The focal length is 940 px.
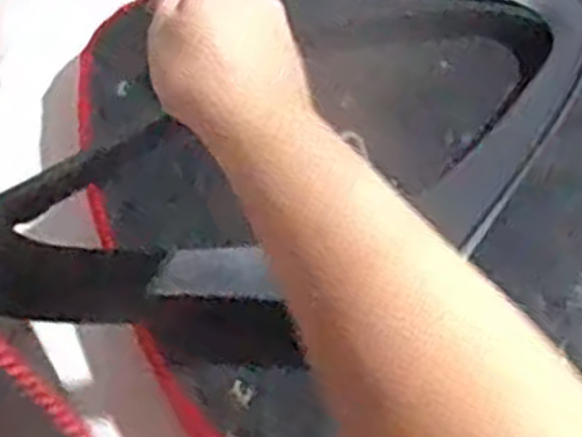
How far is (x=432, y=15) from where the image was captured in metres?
0.684

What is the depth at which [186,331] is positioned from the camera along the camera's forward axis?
56.0 centimetres

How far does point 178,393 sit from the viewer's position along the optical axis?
0.571 metres

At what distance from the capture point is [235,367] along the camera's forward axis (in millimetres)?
561

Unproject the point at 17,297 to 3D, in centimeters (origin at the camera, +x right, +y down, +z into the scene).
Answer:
(-15.6, 4.4, 53.5)

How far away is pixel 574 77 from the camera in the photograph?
0.629m

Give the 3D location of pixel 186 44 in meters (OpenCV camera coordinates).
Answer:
(-0.044, -0.073, 0.386)

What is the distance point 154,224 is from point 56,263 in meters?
0.110

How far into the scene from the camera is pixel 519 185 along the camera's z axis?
1.881 ft

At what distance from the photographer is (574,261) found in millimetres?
589

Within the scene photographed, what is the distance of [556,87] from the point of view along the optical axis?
628mm

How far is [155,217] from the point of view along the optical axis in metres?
0.642

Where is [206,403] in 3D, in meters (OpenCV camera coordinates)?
(-0.051, 0.109, 0.566)

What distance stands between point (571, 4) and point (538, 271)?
0.677 feet
